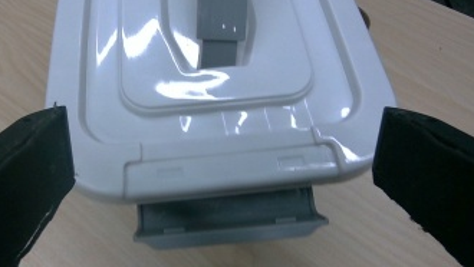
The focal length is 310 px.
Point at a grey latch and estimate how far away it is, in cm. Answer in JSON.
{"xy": [229, 220], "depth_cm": 14.9}
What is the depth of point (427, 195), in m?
0.07
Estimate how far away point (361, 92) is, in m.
0.15
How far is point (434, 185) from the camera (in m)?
0.07
